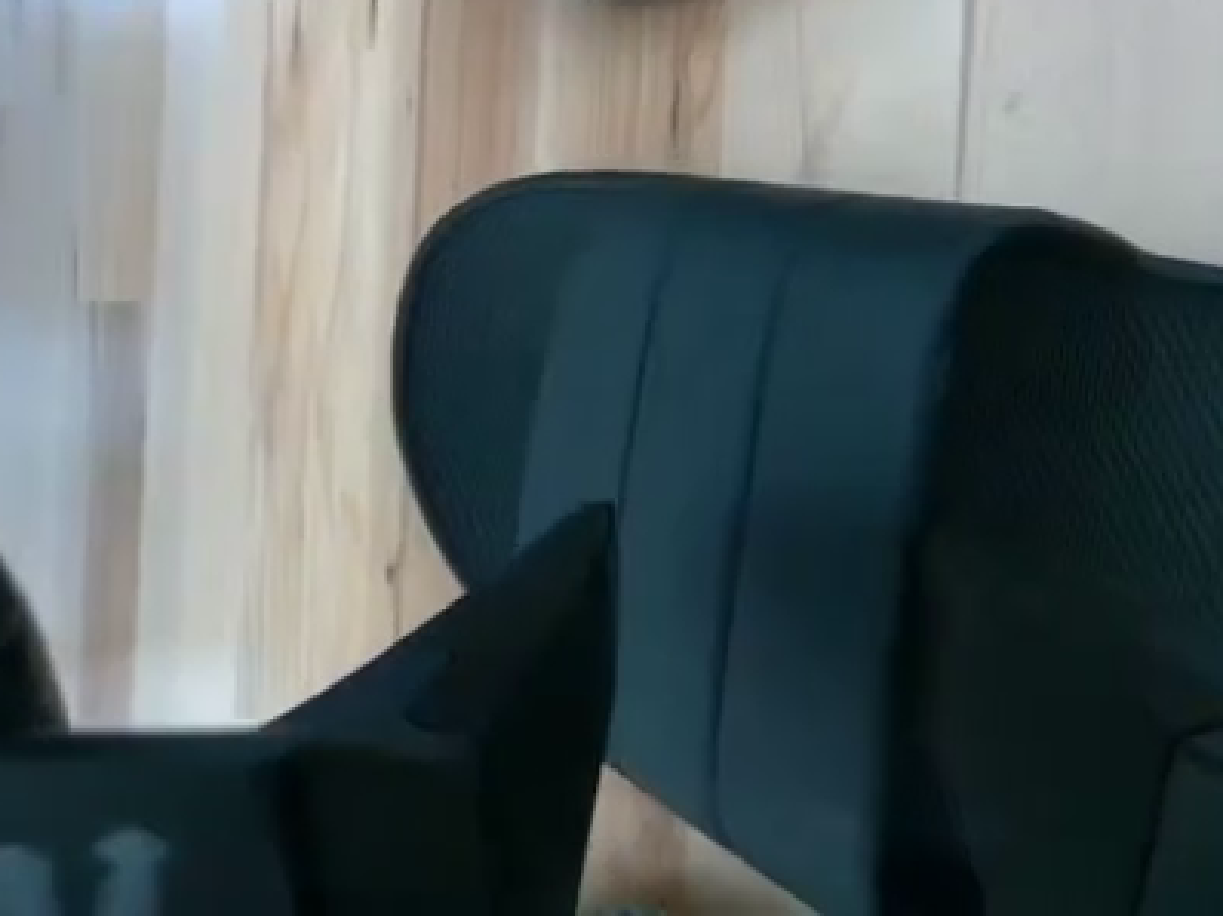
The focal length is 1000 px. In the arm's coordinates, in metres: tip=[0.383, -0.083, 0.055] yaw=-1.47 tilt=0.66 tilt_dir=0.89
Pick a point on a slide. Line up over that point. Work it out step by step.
Slide: at (757, 394)
Going straight down, the gripper lands at: (780, 544)
Error right in the picture ≈ -0.003 m
Error up in the picture ≈ 0.017 m
Picture right, in the arm's axes = (cos(yaw), sin(yaw)) = (cos(-1.47), sin(-1.47)) = (0.101, -0.995)
Picture up, in the arm's axes = (-sin(yaw), cos(yaw)) = (0.995, 0.101)
Move = error right × picture right + error up × picture up = -0.003 × (0.101, -0.995) + 0.017 × (0.995, 0.101) = (0.017, 0.005) m
Goal = tip + move = (0.383, -0.083) + (0.017, 0.005) = (0.400, -0.078) m
Distance to move = √(0.017² + 0.005²) = 0.018 m
Lined up before moving (within 0.02 m)? 0.018 < 0.02, so yes
